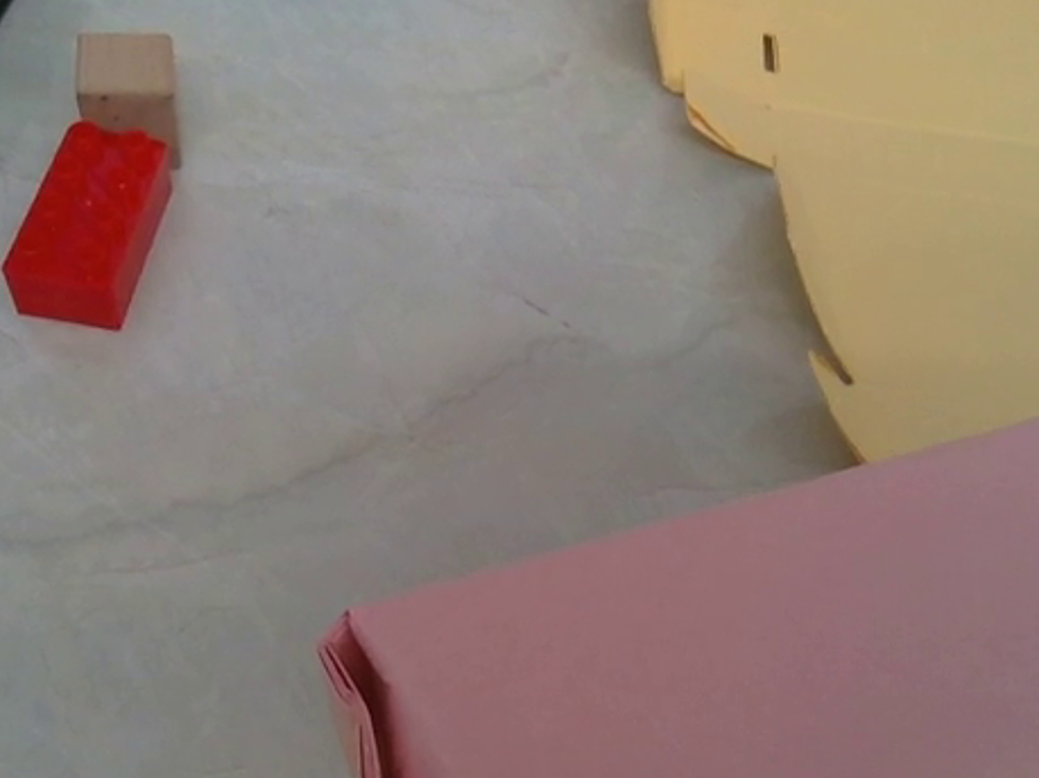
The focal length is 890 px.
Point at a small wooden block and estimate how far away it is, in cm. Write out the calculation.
Pixel: (123, 68)
Edges: (78, 100), (175, 100)
Span in the image = 175 - 78 = 97 px
Physical span ≈ 3.0 cm
Distance from the camera = focal length * physical span / span in the image = 890 * 3.0 / 97 = 27.5 cm
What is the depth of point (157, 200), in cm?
28.1
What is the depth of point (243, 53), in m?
0.336
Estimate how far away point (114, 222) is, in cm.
26.2
